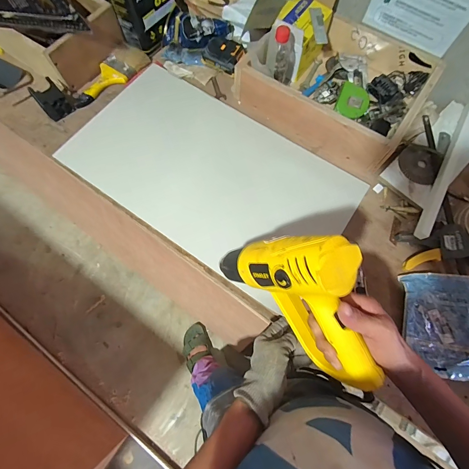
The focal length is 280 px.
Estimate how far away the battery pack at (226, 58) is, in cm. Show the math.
Endpoints: (205, 46), (238, 61)
Real size ≈ 9.8 cm
Apparent size = sqrt((238 - 205)^2 + (61 - 46)^2) = 36 px
Distance from the camera = focal length * real size / apparent size = 280 * 9.8 / 36 = 76.2 cm
